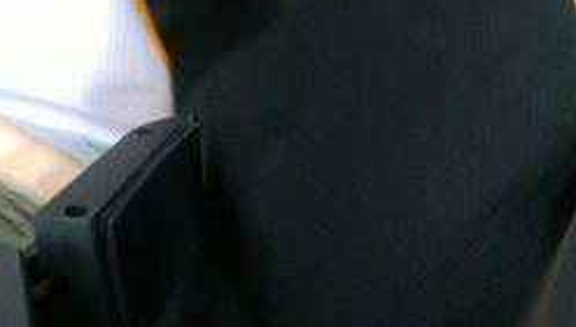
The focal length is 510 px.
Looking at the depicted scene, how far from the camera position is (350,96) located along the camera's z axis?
84 millimetres

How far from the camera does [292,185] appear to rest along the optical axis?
0.087 meters

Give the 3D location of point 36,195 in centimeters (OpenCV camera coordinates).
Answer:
(-8.3, 1.0, 18.2)

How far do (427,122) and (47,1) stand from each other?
153mm

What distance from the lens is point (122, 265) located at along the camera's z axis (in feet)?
0.235

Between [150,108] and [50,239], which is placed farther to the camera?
[150,108]

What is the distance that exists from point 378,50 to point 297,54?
0.046ft

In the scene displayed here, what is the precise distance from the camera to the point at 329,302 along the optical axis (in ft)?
0.272

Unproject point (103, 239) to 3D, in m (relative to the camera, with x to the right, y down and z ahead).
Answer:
(-0.023, 0.010, 0.069)

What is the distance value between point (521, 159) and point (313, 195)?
36mm

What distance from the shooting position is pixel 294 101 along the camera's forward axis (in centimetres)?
8.8

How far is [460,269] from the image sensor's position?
0.081 m

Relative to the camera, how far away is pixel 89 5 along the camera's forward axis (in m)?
0.181

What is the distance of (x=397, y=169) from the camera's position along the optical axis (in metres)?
0.083

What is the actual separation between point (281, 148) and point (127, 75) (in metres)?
0.107

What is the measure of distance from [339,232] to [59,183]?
12.9 centimetres

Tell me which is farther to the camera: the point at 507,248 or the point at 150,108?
the point at 150,108

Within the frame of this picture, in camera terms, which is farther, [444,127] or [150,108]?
[150,108]

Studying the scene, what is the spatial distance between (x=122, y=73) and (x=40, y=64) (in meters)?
0.028

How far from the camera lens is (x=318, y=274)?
0.084 metres

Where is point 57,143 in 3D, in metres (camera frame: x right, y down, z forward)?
(-0.076, -0.007, 0.182)
